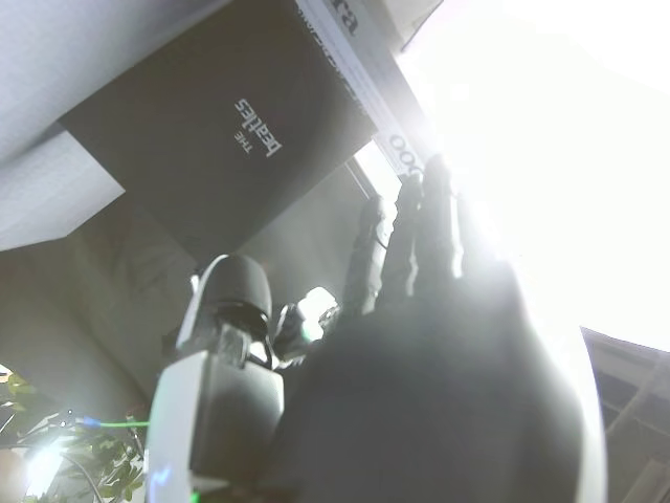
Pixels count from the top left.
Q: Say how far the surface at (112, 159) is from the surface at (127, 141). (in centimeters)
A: 1.5 centimeters
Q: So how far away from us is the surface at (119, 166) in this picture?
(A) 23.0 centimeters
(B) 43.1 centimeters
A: A
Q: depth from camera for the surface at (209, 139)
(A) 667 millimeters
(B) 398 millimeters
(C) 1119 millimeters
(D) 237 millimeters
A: D
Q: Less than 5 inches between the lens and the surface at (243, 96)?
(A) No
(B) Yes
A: A
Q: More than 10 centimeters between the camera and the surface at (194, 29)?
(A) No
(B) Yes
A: B
